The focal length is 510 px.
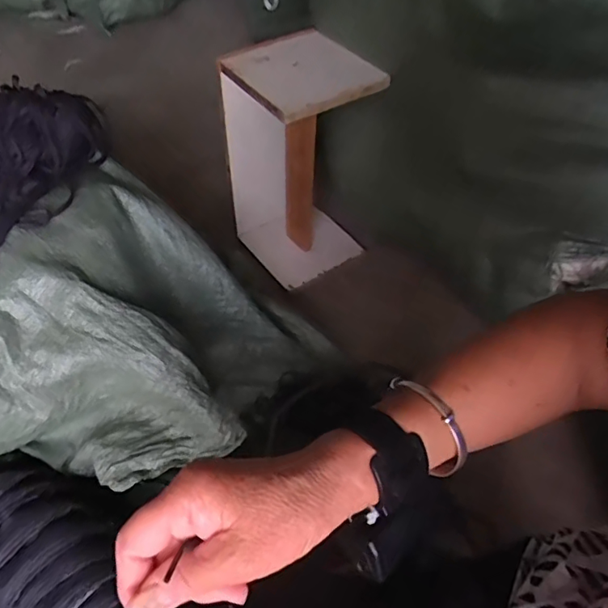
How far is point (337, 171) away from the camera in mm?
1129

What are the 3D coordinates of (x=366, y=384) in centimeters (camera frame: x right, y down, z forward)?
(11.0, 14.2, 90.3)

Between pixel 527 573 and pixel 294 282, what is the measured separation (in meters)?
0.783

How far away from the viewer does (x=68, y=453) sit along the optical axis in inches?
28.45

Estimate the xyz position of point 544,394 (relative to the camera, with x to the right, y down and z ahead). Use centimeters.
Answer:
(14.7, 5.6, 31.5)

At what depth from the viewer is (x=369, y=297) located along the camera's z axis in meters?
1.052

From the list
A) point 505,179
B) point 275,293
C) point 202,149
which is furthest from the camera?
point 202,149

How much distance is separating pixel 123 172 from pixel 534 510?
2.783 feet

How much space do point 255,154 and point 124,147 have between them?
0.762m

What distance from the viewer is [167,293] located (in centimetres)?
80.4

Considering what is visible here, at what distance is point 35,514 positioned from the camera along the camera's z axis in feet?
2.018

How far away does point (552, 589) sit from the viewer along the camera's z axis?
0.330 meters

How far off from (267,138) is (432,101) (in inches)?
11.38

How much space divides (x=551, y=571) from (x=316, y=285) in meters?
0.771

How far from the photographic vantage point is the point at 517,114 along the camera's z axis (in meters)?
0.727

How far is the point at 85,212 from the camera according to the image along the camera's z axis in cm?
67.4

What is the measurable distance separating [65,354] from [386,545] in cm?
46.3

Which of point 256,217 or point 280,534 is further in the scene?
point 256,217

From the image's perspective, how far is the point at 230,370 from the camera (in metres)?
0.901

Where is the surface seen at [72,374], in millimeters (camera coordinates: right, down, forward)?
(-283, 86, 616)

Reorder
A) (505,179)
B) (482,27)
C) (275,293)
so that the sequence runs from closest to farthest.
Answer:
(482,27)
(505,179)
(275,293)

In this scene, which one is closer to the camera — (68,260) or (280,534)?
(280,534)

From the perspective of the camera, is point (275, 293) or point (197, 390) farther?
point (275, 293)
